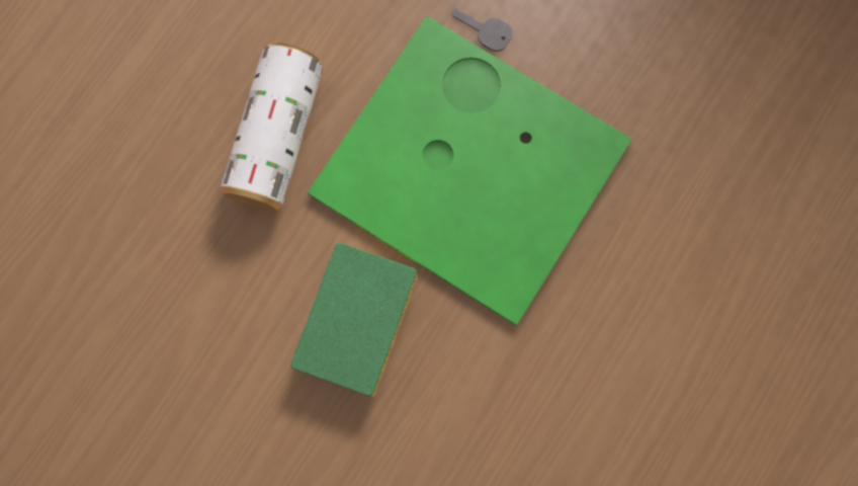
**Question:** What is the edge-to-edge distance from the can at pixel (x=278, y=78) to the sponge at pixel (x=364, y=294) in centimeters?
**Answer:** 5.7

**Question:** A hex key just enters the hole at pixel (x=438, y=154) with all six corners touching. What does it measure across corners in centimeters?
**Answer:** 2.7

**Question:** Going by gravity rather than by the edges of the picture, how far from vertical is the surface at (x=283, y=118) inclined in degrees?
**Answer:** 61

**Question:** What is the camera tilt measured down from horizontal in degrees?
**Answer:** 80

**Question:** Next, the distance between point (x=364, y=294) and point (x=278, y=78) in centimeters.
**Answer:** 19.2

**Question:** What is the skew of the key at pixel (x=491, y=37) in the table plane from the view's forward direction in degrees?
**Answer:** 58

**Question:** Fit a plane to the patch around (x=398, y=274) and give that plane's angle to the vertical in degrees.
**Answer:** 90

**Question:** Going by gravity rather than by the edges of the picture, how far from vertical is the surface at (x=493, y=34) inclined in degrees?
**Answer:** 90

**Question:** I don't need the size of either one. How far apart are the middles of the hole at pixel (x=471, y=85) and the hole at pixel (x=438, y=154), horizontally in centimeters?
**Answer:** 6.9

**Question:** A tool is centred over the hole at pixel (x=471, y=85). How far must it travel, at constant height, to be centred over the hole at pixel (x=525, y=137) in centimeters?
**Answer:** 6.7

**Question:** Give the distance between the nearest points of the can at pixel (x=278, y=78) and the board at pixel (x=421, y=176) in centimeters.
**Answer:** 1.8

